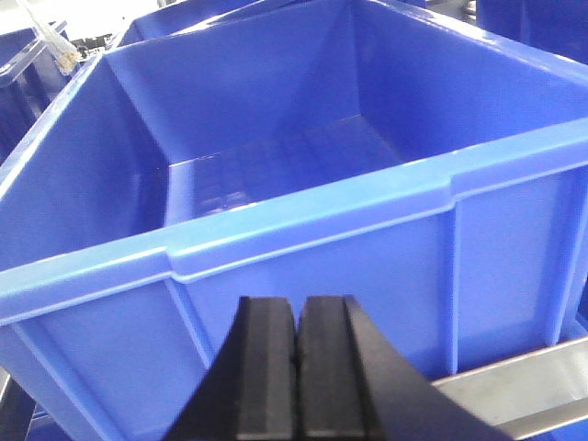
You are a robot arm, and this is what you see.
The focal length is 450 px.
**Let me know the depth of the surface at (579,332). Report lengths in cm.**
29.0

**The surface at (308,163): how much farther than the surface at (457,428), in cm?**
50.9

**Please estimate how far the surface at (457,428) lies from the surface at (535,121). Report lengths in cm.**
26.4

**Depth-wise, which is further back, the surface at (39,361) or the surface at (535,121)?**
surface at (535,121)

